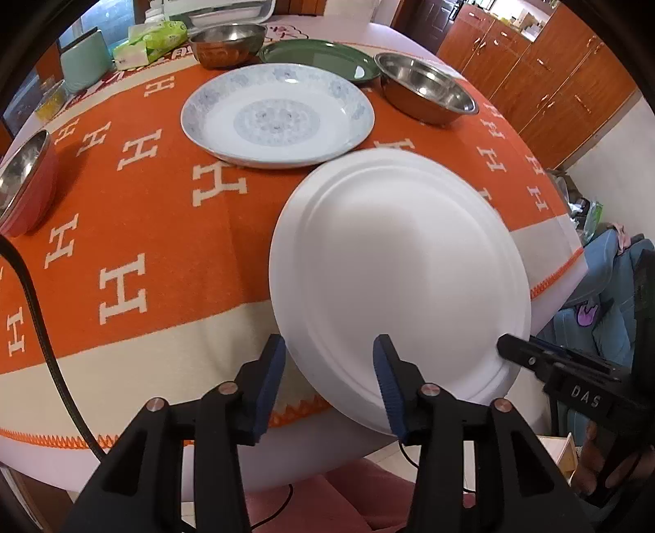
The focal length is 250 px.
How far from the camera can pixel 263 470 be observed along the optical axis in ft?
0.394

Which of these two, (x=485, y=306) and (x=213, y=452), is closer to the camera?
(x=213, y=452)

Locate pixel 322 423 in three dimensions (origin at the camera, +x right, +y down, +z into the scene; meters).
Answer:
(-0.002, 0.089, 0.138)

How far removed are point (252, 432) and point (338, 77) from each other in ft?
1.010

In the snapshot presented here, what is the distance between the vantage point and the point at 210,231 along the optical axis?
16.4cm

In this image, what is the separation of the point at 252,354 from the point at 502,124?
0.569 meters

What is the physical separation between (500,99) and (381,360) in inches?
79.70

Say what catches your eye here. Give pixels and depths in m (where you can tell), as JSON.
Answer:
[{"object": "table", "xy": [143, 229], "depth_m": 0.154}, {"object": "red bowl", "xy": [24, 189]}, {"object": "large plain white plate", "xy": [401, 282], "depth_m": 0.174}, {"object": "mint box", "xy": [83, 63]}, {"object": "black cable", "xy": [37, 311]}, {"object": "green plate", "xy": [319, 59]}]

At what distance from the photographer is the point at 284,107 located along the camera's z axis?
213 mm

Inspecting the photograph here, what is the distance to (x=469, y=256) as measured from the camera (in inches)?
7.66

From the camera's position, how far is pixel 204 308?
0.482 feet

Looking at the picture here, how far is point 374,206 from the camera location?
0.187 meters

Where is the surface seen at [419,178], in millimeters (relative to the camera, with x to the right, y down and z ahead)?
(83, -88, 199)

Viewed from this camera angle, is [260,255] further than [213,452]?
Yes

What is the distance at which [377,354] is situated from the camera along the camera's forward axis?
112 mm

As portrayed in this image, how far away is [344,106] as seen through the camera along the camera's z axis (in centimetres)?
21.8

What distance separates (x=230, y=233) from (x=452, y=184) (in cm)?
19.8

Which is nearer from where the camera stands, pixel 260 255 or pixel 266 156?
pixel 260 255
